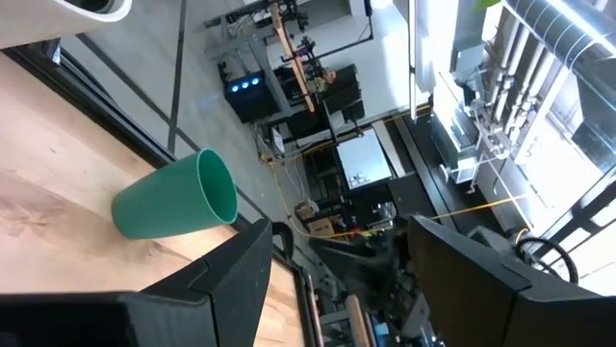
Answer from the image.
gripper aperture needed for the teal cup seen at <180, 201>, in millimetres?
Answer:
66 millimetres
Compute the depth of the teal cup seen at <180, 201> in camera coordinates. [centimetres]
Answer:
28.2 centimetres
